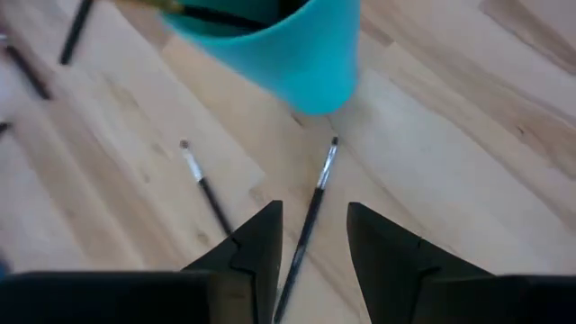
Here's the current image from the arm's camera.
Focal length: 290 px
Find a long paint brush and give the pixel. It may not be in the frame, in which case answer "not visible".
=> 310,219
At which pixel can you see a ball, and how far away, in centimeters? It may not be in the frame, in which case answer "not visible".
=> not visible
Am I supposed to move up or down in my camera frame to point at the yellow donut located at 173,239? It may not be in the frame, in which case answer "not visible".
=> not visible
